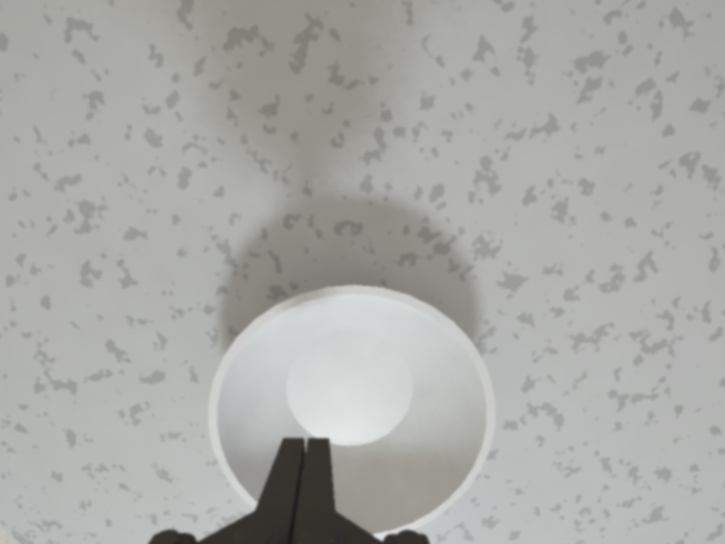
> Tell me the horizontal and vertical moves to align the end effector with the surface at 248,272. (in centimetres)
That's 2.8 cm to the left and 3.9 cm up.
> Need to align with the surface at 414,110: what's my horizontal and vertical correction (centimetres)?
3.4 cm to the right and 9.7 cm up, roughly.
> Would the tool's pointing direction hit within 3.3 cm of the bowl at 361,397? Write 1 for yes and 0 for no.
1
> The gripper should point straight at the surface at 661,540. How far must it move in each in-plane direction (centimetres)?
About 16.1 cm to the right and 9.0 cm down.
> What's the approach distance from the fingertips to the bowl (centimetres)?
Roughly 6.7 cm.
